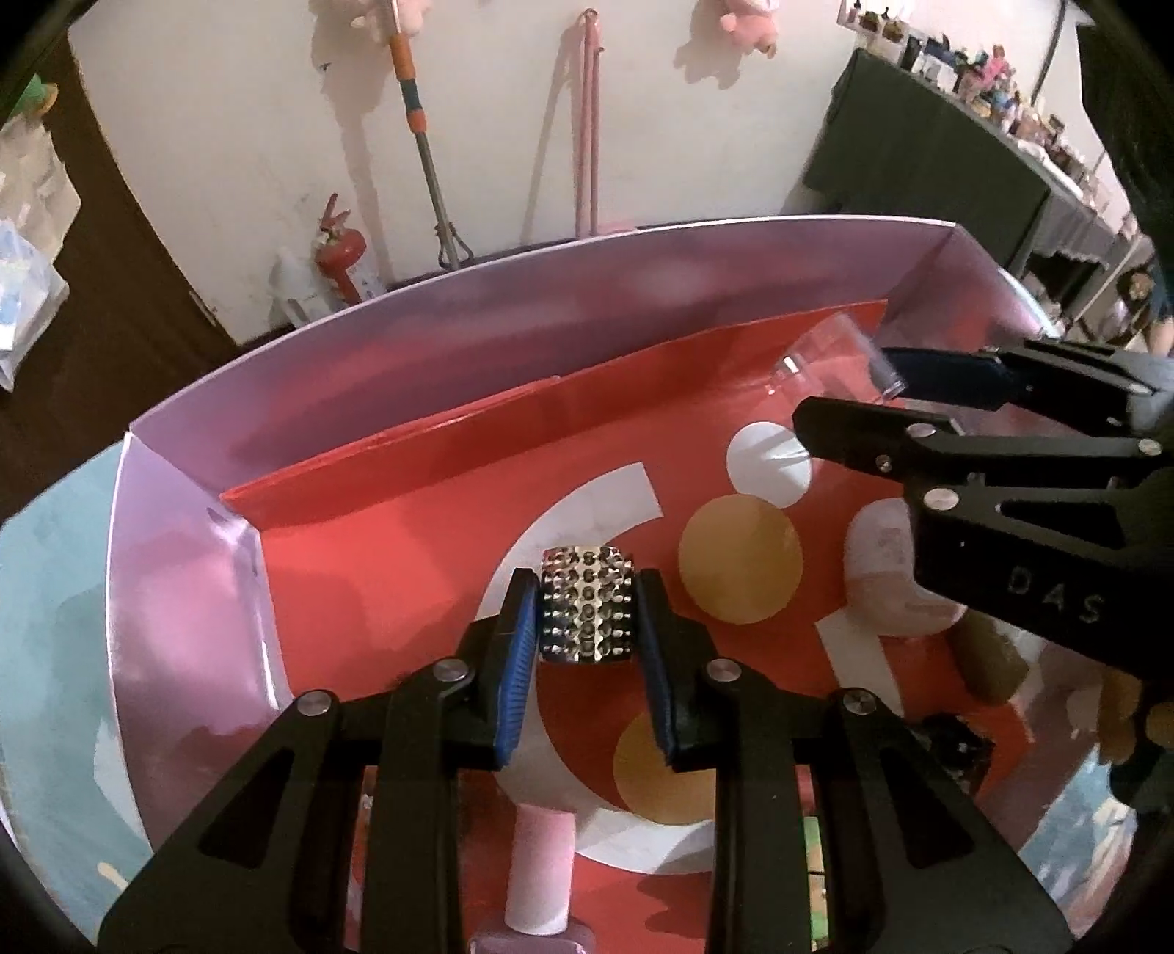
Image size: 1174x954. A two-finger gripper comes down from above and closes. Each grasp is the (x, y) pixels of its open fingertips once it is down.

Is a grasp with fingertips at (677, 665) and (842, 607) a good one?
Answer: No

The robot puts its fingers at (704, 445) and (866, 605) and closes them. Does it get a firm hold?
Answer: No

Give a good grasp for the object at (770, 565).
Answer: [[681, 483], [781, 646]]

